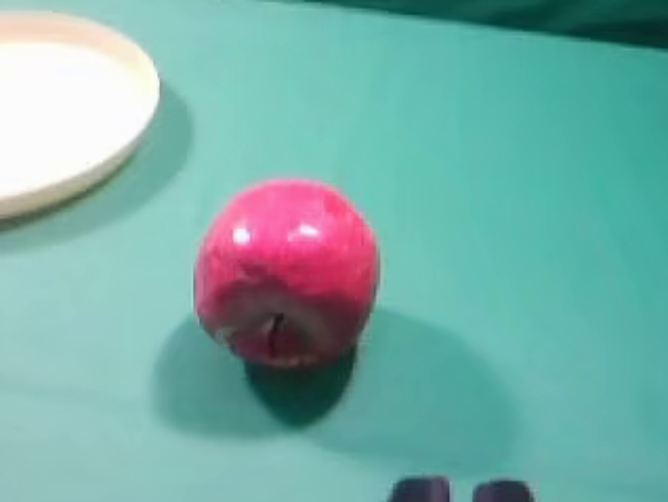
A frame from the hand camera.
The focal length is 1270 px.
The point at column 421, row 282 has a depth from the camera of 58.3cm.
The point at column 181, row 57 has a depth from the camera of 74.6cm.
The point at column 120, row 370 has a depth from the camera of 53.2cm.
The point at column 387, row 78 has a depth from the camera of 72.8cm.
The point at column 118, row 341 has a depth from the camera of 54.6cm.
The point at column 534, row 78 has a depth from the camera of 73.4cm.
